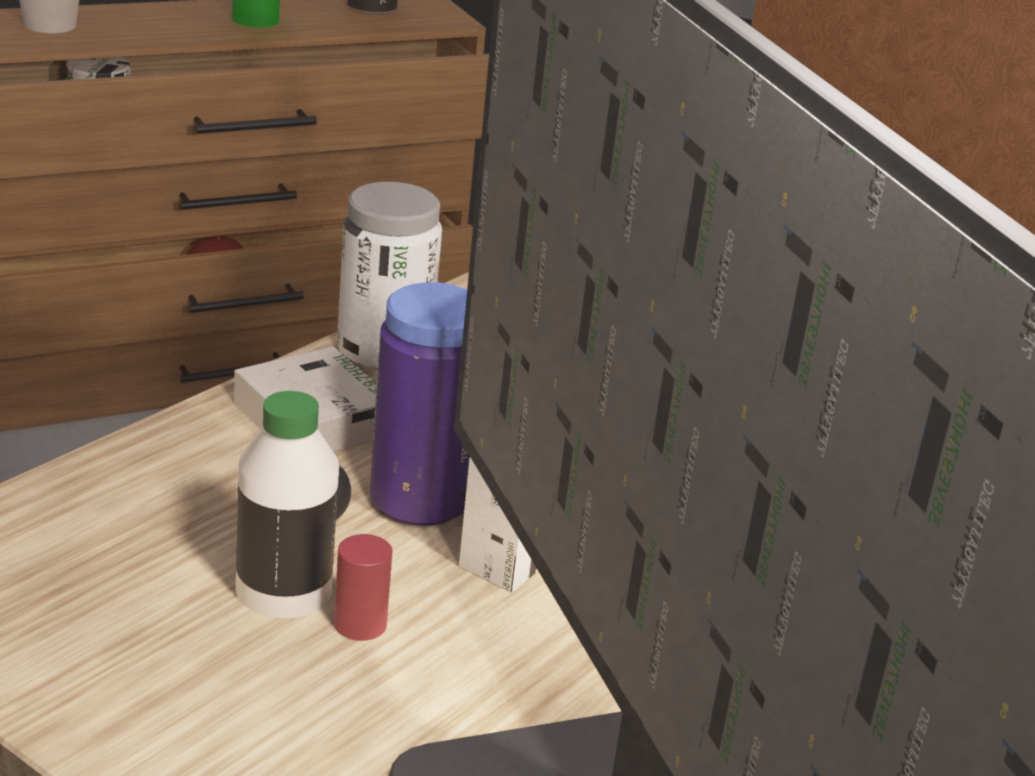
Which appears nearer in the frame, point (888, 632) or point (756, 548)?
point (888, 632)

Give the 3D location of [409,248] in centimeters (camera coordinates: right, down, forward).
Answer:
(-7.4, -9.5, 117.5)

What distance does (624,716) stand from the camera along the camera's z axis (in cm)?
77.1

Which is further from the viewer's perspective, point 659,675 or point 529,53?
point 529,53

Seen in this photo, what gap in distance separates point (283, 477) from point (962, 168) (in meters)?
0.838

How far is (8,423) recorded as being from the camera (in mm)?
2200

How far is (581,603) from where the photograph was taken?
0.808 metres

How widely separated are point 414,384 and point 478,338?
10.4 centimetres

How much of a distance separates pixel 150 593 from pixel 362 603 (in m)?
0.128

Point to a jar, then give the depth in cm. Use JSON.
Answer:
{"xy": [419, 407], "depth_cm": 101.5}

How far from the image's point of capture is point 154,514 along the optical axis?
3.434 ft

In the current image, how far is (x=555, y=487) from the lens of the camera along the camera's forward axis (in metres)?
0.827

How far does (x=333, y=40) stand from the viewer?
214.8 centimetres

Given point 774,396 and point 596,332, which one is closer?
point 774,396

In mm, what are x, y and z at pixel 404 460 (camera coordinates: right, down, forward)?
(-68, 44, 1036)

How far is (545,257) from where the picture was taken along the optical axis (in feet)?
2.665

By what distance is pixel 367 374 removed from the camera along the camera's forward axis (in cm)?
122.0

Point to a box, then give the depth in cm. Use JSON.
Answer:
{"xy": [322, 381], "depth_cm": 115.1}

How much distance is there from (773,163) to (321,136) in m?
1.580
